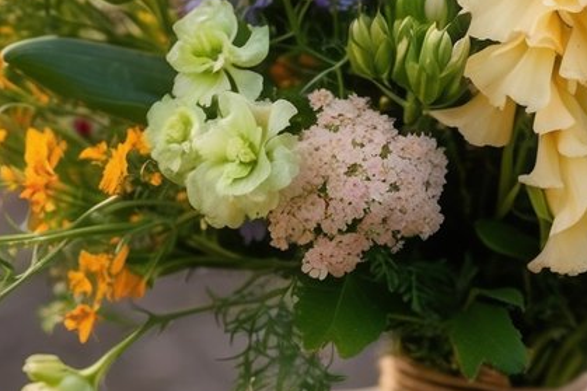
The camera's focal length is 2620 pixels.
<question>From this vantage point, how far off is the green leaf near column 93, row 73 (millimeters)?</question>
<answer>796</answer>
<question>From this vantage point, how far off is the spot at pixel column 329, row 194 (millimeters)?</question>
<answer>772</answer>
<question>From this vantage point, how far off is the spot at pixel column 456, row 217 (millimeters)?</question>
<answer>852</answer>
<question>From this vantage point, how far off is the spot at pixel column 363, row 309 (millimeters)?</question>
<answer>795</answer>
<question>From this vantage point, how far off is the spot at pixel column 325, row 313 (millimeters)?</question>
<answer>789</answer>
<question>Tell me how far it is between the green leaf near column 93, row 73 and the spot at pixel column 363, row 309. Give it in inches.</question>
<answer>4.3</answer>
